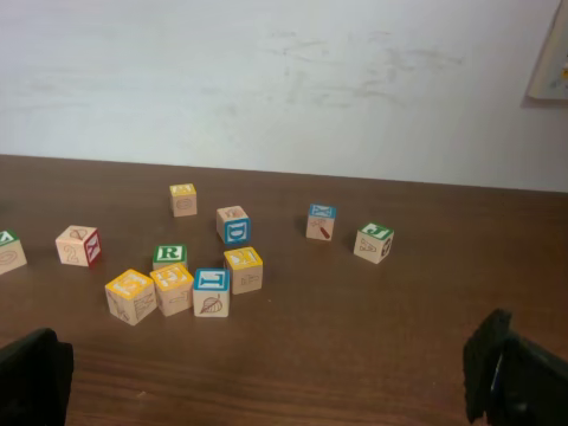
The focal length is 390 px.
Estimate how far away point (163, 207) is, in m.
0.523
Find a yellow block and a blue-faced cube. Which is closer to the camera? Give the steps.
Yellow block: at (130, 283), depth: about 33.2 cm
Blue-faced cube: at (233, 220), depth: about 43.7 cm
Comparison: 33.2 < 43.7
Answer: yellow block
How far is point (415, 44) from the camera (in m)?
0.529
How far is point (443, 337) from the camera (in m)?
0.329
